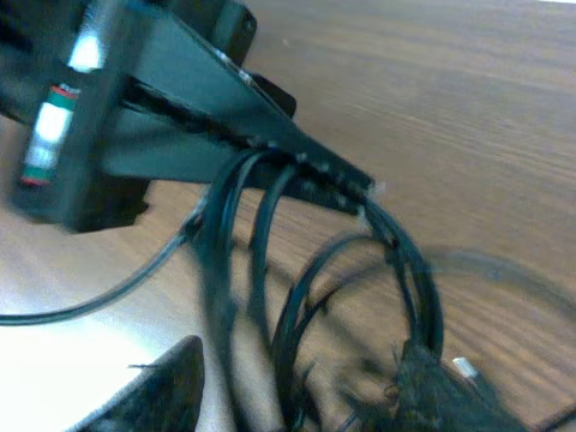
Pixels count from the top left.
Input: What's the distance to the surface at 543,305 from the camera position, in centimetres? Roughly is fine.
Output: approximately 26 cm
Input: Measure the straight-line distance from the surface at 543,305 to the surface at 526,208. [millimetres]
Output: approximately 84 mm
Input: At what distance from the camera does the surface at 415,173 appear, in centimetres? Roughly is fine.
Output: approximately 37 cm
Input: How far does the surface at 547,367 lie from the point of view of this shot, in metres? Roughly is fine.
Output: approximately 0.24 m
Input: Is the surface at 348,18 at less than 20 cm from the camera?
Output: no
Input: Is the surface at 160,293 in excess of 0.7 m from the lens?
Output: no
